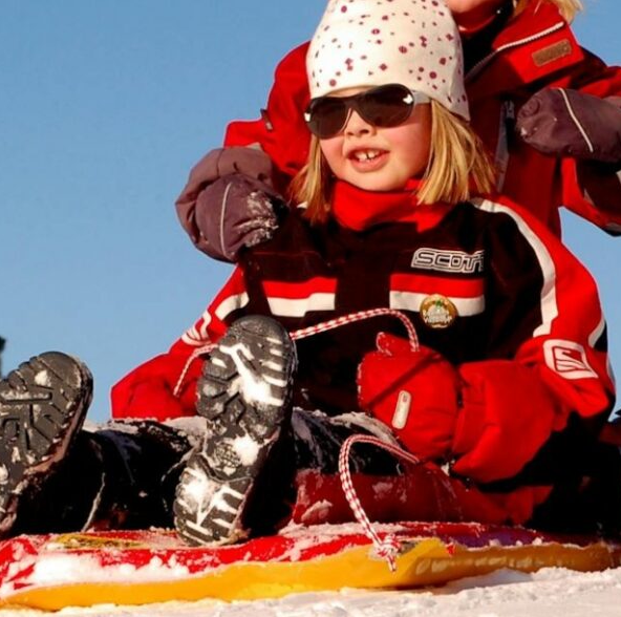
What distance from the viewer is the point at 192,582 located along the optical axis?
3.63 metres

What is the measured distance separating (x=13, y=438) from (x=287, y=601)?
2.22ft

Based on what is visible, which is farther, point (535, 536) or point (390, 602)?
point (535, 536)

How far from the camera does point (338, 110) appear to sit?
4356 mm

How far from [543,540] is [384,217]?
877 mm

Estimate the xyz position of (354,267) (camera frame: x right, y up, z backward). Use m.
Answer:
(0.11, 0.10, -4.31)

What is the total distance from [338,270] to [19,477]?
1011 millimetres

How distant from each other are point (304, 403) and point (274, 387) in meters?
0.83

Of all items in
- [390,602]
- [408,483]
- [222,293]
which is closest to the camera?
[390,602]

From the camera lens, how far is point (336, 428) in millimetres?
3939

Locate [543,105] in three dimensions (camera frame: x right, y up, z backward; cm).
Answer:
(61, 53, -458)

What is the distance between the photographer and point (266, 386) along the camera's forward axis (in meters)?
3.51

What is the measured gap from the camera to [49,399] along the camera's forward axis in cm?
362

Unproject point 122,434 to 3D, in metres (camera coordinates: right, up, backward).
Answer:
(-0.42, -0.28, -4.01)

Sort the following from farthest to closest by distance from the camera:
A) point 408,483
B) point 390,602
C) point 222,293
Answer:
1. point 222,293
2. point 408,483
3. point 390,602

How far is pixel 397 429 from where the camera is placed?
3.99m

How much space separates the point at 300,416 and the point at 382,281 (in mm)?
524

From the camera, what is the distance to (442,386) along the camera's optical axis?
154 inches

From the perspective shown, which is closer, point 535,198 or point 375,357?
point 375,357

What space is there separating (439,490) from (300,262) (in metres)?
0.71

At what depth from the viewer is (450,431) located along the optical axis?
13.0 ft

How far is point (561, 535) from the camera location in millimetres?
4317

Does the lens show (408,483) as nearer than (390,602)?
No
